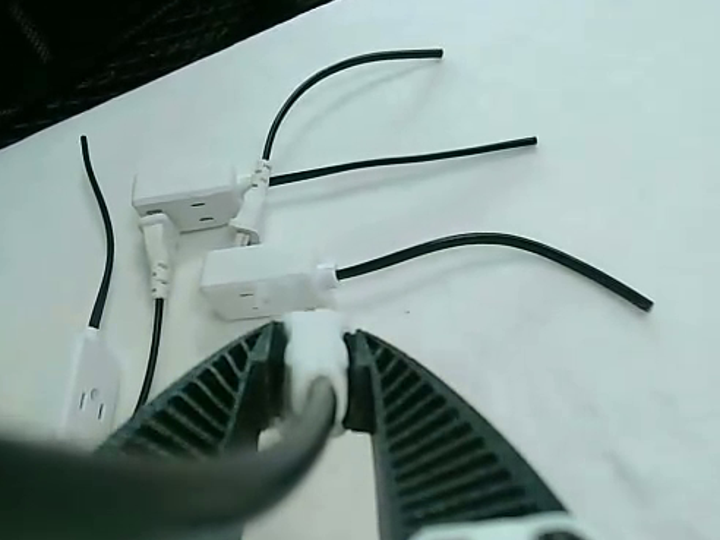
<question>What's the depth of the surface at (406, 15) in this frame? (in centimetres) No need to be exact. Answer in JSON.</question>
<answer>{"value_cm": 37}</answer>
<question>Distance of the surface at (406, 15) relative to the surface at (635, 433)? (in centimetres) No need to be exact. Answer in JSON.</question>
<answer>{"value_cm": 25}</answer>
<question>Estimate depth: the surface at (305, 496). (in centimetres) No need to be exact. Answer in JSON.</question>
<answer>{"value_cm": 24}</answer>
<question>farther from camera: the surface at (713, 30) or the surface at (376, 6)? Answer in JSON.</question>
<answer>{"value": "surface at (376, 6)"}</answer>
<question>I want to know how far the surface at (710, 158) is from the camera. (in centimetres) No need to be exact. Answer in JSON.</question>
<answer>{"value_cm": 27}</answer>
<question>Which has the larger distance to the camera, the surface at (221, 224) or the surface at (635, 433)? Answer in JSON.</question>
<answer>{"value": "surface at (221, 224)"}</answer>
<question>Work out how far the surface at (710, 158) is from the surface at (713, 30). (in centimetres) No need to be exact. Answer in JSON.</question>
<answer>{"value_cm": 8}</answer>
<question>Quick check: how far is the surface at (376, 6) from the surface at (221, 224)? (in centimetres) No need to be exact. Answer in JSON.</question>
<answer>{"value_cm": 16}</answer>
